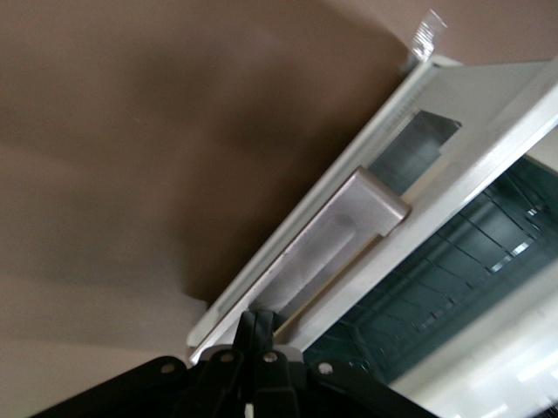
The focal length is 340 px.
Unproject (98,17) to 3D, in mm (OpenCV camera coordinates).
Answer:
(-108, -113, 196)

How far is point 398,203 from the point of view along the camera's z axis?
17.0 centimetres

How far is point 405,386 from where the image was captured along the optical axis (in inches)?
6.81

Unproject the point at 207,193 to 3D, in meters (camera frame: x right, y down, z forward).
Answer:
(-0.066, -0.014, 0.295)

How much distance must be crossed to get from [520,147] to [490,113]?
3.2 cm

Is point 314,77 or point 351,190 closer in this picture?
point 351,190

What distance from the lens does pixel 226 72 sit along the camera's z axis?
0.24m

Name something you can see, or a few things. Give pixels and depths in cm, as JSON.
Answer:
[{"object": "silver metal-framed oven door", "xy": [453, 165], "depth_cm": 16.3}]

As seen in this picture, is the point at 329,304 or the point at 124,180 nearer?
the point at 329,304

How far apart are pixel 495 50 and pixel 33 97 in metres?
0.37

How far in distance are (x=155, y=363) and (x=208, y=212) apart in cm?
21.3

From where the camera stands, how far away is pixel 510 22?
28.5 cm

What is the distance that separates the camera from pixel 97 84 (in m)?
0.22

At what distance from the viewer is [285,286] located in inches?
8.30

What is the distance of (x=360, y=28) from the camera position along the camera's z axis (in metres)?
0.25

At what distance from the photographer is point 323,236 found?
190mm

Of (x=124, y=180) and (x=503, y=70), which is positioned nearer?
(x=503, y=70)

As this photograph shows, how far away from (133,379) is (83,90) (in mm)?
195
